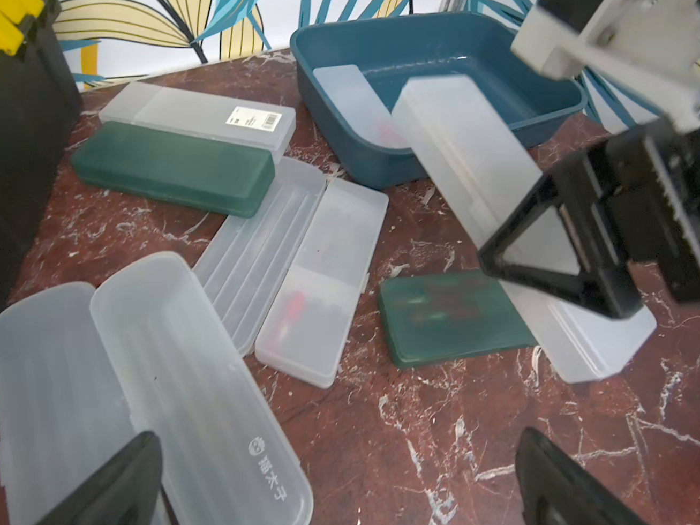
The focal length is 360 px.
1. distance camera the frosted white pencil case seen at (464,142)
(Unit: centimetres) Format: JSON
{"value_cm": 23.8}
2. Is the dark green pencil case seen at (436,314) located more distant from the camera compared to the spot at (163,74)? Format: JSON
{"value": false}
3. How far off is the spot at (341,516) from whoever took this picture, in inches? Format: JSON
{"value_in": 10.3}
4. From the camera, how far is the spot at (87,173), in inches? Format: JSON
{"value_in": 13.7}
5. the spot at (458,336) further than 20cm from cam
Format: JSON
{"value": true}
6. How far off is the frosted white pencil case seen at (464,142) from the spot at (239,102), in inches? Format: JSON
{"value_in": 11.4}
